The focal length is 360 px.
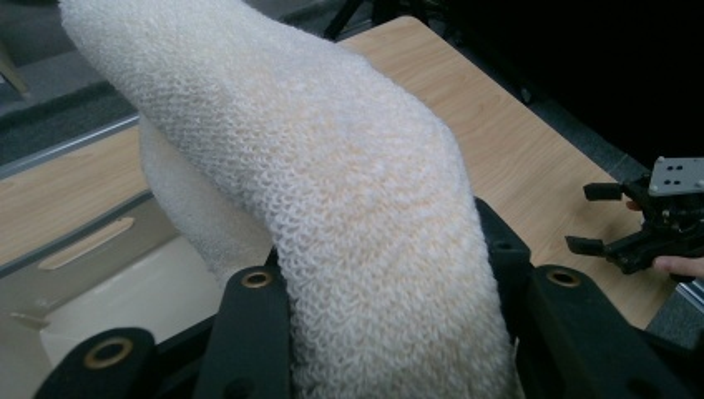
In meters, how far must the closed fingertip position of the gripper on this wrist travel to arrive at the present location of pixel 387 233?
0.038

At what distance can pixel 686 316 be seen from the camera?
1.194 m

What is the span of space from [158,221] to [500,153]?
462 millimetres

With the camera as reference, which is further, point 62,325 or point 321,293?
point 62,325

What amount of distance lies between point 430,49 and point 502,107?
16.5 cm

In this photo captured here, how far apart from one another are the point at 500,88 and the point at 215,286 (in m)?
0.533

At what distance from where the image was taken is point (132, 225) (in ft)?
1.189

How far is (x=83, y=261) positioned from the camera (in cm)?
34.7

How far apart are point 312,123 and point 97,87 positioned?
1.544 meters

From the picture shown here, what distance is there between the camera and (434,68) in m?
0.611

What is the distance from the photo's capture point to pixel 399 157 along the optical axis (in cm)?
8.5

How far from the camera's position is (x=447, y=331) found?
69mm

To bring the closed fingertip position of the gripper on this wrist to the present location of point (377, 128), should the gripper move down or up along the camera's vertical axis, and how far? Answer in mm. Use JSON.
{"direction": "up", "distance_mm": 25}

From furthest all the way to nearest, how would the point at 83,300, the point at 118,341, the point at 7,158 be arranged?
1. the point at 7,158
2. the point at 83,300
3. the point at 118,341

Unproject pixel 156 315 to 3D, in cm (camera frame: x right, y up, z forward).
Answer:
(-20.3, -12.0, 37.2)

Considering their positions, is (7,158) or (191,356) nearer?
(191,356)

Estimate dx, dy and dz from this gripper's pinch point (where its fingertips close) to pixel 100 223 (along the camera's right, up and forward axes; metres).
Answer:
(-0.239, -0.014, 0.212)

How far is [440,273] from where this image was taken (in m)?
0.073

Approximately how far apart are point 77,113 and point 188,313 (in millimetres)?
1210

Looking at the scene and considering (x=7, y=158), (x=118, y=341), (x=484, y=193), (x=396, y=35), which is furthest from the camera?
(x=7, y=158)

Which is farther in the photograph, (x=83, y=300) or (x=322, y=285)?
(x=83, y=300)

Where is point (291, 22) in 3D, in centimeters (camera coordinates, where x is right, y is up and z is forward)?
(-27.9, 81.2, 164.5)

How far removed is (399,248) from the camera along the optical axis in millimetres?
75

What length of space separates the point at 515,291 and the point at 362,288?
0.035m

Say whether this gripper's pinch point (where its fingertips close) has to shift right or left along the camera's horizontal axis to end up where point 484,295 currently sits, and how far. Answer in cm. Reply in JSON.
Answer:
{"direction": "right", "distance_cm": 1.7}

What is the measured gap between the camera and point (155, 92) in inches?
3.69

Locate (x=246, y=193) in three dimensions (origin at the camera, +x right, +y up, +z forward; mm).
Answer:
(-25, 1, 84)
